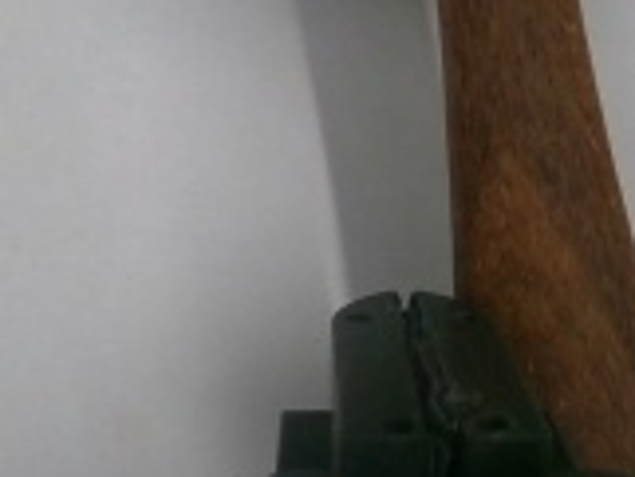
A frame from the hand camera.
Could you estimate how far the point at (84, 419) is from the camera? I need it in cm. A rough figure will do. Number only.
11

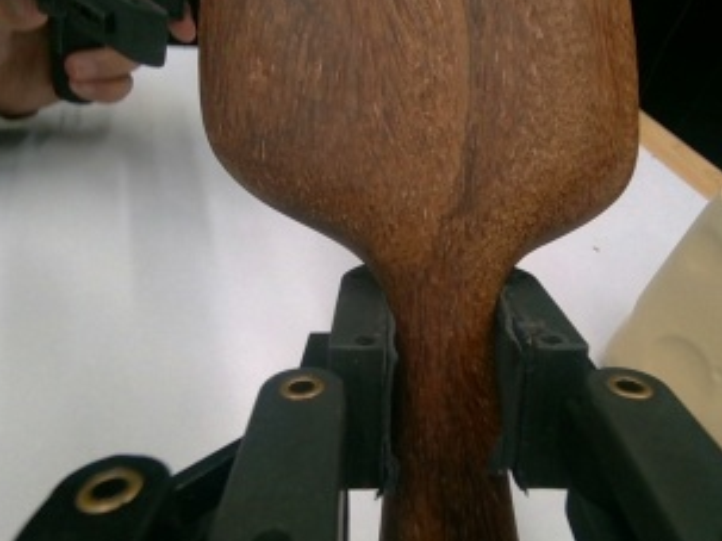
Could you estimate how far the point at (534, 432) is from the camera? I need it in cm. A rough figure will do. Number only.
7

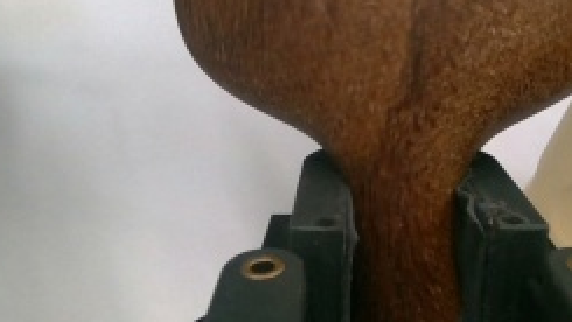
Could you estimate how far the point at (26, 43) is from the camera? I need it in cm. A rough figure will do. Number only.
33

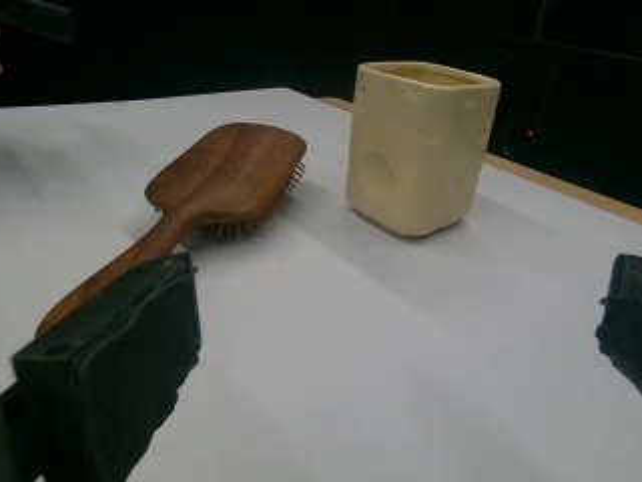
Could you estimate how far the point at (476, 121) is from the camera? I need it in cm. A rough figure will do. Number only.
28

